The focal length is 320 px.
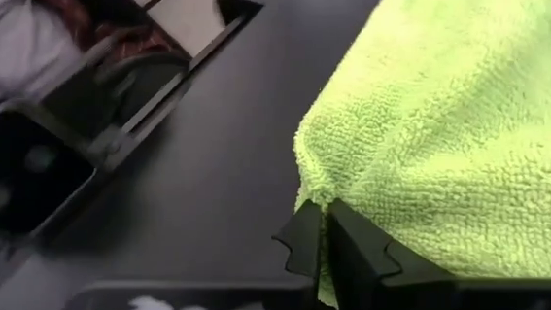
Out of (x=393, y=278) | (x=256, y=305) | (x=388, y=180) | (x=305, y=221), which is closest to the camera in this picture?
(x=256, y=305)

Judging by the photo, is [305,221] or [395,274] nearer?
[395,274]

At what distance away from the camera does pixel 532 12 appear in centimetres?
13.0

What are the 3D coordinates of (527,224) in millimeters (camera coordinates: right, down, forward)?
(84, 23, 100)

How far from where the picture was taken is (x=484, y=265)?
0.10m

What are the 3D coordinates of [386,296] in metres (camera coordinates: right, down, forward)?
(0.019, 0.024, 0.053)

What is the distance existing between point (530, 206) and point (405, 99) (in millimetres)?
56

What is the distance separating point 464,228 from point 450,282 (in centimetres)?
8.1

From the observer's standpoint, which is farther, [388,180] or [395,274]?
[388,180]

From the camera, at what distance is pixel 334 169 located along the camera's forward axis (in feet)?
0.39

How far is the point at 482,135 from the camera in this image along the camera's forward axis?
0.12 meters

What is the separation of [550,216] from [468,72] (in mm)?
58

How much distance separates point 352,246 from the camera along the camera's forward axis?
2.81 inches

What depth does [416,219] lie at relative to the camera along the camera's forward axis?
0.348 feet

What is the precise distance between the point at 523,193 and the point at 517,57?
59mm

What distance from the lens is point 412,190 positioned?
106 mm

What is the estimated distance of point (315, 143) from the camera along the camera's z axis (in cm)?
12.1

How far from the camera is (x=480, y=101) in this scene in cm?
11.8

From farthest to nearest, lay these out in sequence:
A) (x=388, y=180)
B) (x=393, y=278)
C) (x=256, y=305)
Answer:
1. (x=388, y=180)
2. (x=393, y=278)
3. (x=256, y=305)

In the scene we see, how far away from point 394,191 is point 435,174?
0.62 inches

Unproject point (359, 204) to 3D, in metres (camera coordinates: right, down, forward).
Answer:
(0.030, 0.018, 0.113)

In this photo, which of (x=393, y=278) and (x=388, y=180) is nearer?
(x=393, y=278)
